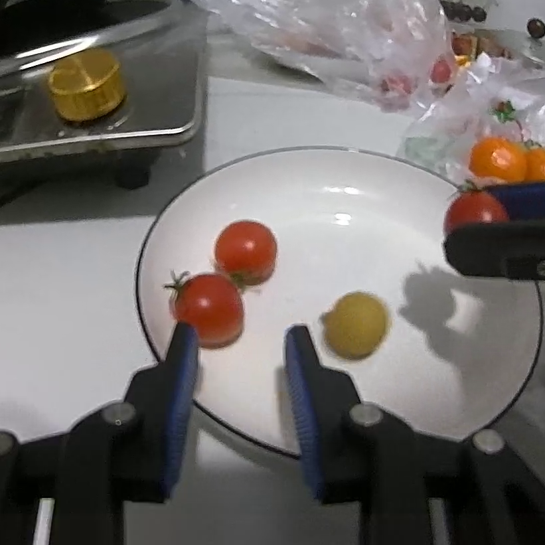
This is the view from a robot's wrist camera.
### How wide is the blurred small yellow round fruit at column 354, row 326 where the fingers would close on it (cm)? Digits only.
2.8

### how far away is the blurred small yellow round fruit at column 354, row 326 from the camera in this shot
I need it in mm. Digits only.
140

